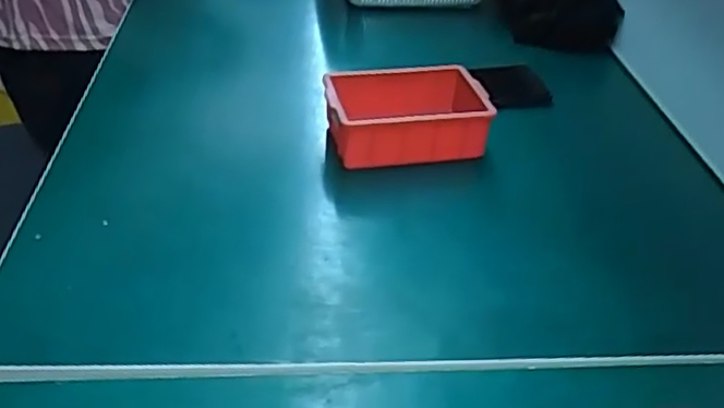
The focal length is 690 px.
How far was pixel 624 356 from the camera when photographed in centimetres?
47.6

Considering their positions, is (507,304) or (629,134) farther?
(629,134)

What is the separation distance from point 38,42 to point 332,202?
500mm

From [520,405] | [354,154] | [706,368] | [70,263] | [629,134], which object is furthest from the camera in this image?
[629,134]

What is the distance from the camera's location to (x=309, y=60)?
0.804 meters

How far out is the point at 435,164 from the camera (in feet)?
2.152

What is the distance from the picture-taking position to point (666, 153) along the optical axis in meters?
0.668

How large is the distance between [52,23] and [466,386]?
698 mm

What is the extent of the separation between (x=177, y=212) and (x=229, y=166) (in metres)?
0.074

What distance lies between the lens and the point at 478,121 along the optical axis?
63.6cm

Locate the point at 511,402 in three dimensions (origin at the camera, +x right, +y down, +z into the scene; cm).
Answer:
(9.4, 12.4, 43.0)

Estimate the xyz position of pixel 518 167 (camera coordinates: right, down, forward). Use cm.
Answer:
(14.7, -3.4, 64.8)

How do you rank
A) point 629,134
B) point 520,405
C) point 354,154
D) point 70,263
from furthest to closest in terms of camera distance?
point 629,134 → point 354,154 → point 70,263 → point 520,405

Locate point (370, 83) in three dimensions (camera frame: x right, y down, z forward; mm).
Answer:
(8, -117, 672)

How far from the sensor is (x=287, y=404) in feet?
1.400

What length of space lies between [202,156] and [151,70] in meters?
0.174

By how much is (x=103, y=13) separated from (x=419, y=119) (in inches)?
19.69

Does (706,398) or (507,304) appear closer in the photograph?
(706,398)

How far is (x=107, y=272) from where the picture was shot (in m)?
0.537

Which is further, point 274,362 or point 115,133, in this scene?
point 115,133

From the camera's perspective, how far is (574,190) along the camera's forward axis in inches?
24.09

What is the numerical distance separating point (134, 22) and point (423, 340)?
24.14 inches

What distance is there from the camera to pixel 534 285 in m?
0.516
